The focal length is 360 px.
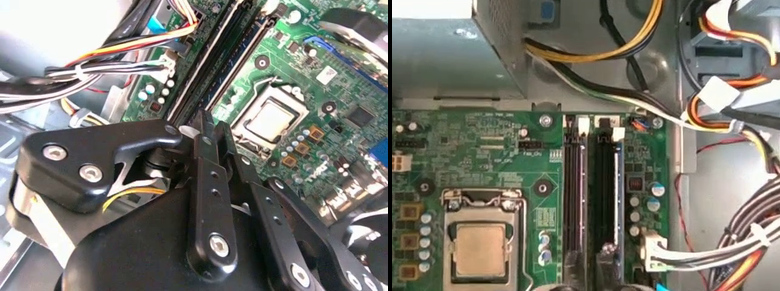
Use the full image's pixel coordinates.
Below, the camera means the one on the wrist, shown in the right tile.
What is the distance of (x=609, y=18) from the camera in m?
0.242

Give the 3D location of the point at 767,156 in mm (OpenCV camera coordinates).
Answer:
(102, 6, 205)

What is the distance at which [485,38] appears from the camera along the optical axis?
0.105 metres

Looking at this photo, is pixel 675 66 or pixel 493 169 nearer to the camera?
pixel 493 169

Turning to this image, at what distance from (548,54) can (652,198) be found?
0.362 ft

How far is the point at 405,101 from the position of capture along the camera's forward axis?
230 millimetres

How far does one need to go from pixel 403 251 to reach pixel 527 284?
82 mm

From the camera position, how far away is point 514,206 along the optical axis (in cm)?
22.6

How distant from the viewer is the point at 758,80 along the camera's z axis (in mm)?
173

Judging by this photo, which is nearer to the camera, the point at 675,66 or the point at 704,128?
the point at 704,128

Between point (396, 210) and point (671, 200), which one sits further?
point (671, 200)

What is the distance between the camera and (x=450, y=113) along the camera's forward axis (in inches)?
8.89

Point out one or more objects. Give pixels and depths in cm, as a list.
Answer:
- processor (481, 249): 22.0 cm

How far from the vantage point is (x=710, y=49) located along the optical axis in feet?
0.802

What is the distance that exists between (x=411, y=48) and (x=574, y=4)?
15.3cm

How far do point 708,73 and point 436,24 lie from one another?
197 millimetres

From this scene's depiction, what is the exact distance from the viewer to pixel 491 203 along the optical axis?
0.224 m

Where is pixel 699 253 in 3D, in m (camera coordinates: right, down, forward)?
(0.059, 0.057, 0.192)
